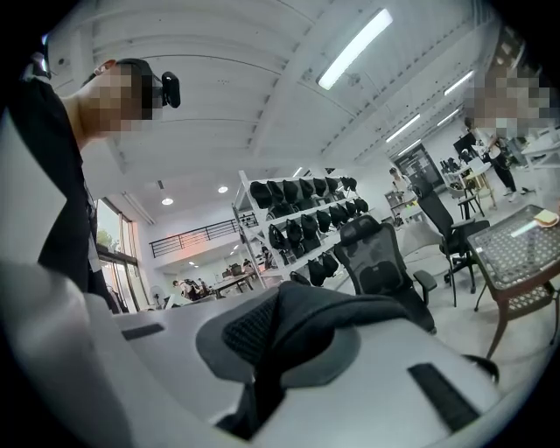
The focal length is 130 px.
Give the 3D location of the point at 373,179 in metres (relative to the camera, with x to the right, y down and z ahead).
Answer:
(3.862, -1.889, 4.835)

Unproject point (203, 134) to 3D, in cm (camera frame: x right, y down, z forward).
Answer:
(-106.7, -121.7, 143.2)

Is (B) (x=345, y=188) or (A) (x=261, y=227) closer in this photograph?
(A) (x=261, y=227)

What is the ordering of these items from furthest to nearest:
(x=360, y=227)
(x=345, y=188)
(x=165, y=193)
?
(x=165, y=193) > (x=345, y=188) > (x=360, y=227)

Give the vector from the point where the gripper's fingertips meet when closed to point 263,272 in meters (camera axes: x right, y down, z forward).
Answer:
(-0.200, 0.488, 1.314)

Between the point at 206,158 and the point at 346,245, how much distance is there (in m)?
2.178

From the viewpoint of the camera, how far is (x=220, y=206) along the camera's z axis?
6720 mm

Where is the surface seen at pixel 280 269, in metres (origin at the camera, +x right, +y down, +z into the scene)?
(-0.015, 0.365, 1.021)

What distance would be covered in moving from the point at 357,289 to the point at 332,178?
163.3cm

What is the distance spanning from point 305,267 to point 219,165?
187.7 centimetres

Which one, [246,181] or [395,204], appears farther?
[395,204]

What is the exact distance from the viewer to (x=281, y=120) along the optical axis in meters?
1.776

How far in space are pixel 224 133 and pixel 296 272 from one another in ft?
6.622

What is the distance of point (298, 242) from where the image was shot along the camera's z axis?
1.170 meters

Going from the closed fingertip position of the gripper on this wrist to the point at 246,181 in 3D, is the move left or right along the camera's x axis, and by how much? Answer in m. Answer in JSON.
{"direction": "left", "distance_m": 0.328}

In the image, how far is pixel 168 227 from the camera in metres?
5.410

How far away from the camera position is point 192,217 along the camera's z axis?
19.877 feet

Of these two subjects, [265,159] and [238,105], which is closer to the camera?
[238,105]

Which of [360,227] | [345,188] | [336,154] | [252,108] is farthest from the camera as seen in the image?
[336,154]

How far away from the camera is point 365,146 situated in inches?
140.78

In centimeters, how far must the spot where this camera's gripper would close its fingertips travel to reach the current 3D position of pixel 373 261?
116.8

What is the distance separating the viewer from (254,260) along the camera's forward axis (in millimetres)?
1508

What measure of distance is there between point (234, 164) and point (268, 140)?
0.753 meters

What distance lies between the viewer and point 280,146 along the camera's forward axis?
240.3 centimetres

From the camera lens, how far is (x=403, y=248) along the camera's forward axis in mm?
1134

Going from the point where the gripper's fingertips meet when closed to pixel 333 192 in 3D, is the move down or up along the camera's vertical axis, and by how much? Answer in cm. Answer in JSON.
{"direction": "up", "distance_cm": 51.2}

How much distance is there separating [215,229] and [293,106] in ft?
21.097
